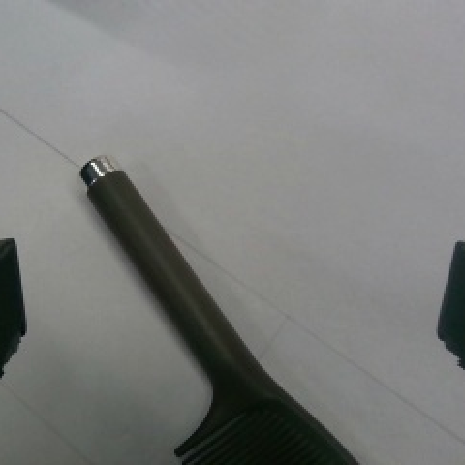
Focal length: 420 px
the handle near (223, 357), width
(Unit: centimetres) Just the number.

1.8

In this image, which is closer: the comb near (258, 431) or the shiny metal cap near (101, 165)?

comb

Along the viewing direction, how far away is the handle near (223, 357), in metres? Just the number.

0.157

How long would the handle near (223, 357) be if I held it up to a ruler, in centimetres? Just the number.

10.5

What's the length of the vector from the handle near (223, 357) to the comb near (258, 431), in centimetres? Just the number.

2.9

